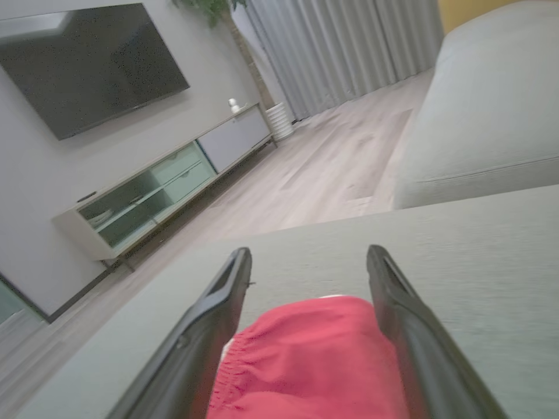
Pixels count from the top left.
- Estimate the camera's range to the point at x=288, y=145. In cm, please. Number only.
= 296
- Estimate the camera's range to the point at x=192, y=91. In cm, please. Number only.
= 279
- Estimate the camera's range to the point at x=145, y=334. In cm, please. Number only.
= 37
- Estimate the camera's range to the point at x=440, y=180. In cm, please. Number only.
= 43
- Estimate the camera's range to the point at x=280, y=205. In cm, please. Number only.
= 164
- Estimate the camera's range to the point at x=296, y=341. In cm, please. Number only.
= 16
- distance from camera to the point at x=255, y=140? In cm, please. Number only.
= 288
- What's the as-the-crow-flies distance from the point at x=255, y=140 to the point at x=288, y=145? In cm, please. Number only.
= 33
